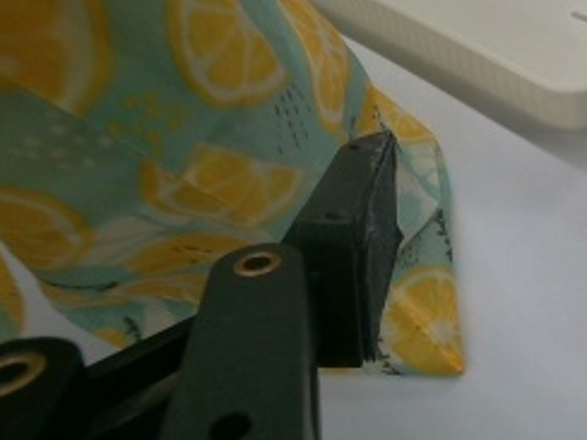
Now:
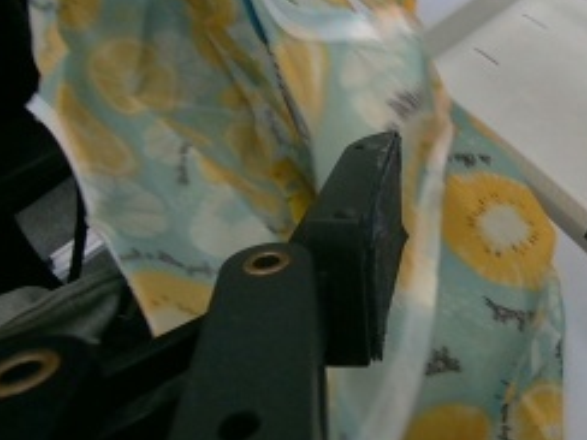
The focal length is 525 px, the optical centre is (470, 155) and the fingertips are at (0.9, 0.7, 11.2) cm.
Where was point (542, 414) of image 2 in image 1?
[425, 311]
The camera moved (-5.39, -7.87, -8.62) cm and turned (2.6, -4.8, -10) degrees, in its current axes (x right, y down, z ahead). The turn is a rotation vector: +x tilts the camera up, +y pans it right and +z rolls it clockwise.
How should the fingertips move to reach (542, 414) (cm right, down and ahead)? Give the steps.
Match in image 1: (425, 311)
Lens distortion: small
With the camera's turn undone = (425, 311) rotated by (-2.6, 4.8, 10) degrees = (440, 330)
Shift in x = 440 - 542 = -102 px
Pixels from centre = 440 - 470 = -30 px
Depth = (focal length * move right - pixels from centre * move ahead) / shift = (525 * (-5.39) - (-30) * (-8.62)) / (-102) = (-2829.75 - 258.6) / (-102) = -3088.35 / (-102) = 30.3 cm
Right of the camera ≈ 4.2 cm
Down from the camera ≈ 15.1 cm
Offset = (right, down, depth) - fingertips = (4.2, 15.1, 30.3) - (0.9, 0.7, 11.2) = (3.3, 14.4, 19.1) cm
Between the fingers? no
